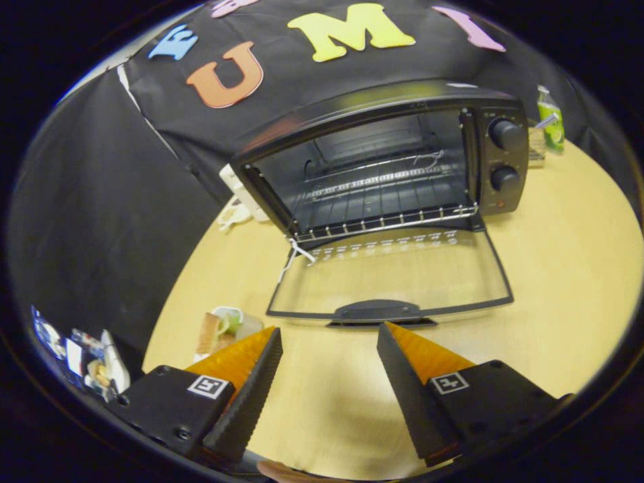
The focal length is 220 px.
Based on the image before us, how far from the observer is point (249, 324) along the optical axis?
0.243 metres

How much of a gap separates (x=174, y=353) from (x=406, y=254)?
435mm

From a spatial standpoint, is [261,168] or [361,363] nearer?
[361,363]

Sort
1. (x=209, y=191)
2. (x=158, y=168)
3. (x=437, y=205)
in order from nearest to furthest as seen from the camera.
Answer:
(x=437, y=205), (x=158, y=168), (x=209, y=191)

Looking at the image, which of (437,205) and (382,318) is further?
(437,205)

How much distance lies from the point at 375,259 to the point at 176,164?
0.953 m

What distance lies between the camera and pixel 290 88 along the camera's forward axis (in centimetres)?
53.1

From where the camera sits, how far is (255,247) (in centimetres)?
39.4

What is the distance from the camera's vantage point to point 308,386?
0.587 feet

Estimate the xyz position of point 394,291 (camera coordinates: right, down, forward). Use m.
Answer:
(0.078, 0.062, 0.223)

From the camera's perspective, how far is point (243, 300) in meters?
0.309

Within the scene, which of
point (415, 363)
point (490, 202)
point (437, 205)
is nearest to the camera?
point (415, 363)

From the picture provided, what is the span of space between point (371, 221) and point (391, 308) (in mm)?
120

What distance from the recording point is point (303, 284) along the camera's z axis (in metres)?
0.282

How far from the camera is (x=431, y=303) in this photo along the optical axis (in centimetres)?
19.4

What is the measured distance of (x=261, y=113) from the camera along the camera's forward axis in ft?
1.977

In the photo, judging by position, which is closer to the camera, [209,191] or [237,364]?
[237,364]

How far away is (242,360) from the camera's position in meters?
0.092

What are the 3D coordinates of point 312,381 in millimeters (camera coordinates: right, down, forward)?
(-11, 164, 182)

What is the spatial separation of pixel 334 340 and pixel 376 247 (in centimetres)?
14.1

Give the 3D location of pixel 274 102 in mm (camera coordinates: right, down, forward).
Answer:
(-159, -525, 574)

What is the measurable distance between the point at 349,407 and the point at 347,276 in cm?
17.4

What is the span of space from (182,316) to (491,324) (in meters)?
0.483
